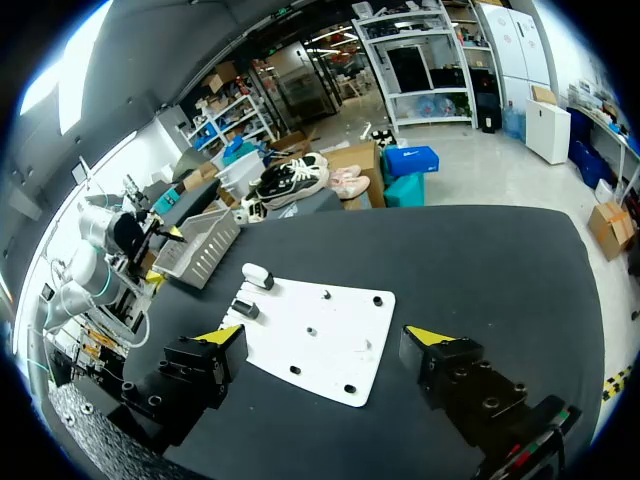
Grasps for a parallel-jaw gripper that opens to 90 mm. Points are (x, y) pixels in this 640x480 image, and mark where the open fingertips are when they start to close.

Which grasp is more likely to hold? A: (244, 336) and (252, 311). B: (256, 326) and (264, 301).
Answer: B

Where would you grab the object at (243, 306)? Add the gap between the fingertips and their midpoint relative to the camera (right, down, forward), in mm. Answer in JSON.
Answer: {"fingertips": [[237, 323], [254, 299]], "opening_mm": 55, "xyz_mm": [-141, 108, 350]}

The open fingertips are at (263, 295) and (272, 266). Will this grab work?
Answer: Yes

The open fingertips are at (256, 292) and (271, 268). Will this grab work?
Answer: Yes

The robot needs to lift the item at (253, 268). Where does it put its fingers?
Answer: [[252, 291], [269, 267]]

